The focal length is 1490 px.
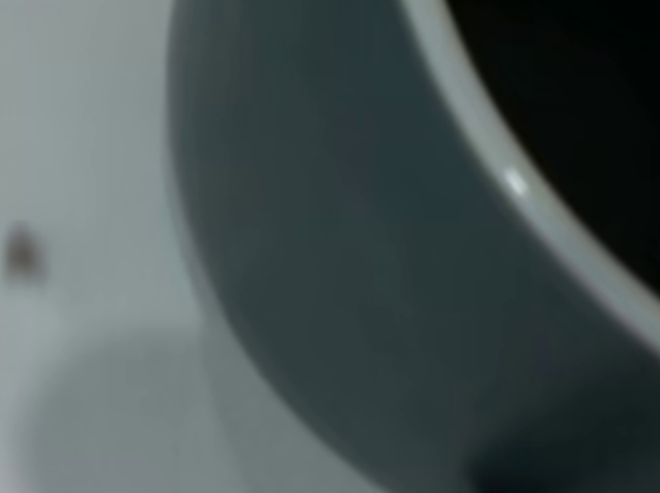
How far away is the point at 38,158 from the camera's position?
0.563 feet

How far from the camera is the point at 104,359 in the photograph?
170 millimetres

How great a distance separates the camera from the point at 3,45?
0.566ft

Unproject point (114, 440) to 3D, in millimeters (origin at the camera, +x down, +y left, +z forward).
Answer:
(22, 25, 169)

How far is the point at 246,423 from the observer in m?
0.172

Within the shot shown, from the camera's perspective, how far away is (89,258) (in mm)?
171

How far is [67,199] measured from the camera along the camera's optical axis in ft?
0.563

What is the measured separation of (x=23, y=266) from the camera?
0.557ft

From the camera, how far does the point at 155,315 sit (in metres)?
0.172

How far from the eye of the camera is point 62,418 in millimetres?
168

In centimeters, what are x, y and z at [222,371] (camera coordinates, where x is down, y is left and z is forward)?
(1.5, 1.3, 17.4)
